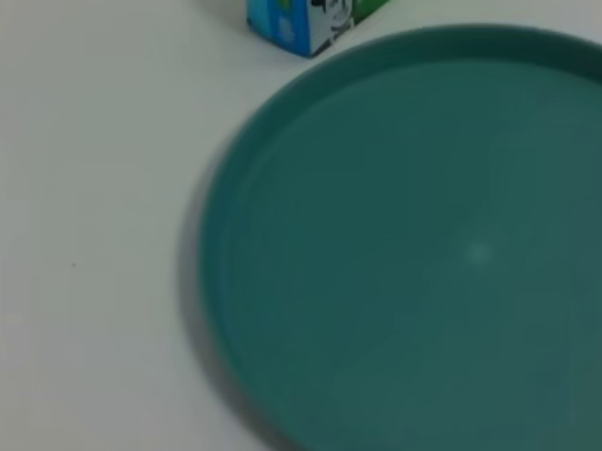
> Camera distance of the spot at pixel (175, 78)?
51.7 cm
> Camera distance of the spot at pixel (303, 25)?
49.9 cm
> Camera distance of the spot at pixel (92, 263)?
45.3 cm
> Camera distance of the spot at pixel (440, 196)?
45.6 cm
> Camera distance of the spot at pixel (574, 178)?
45.8 cm
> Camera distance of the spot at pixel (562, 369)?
40.4 cm
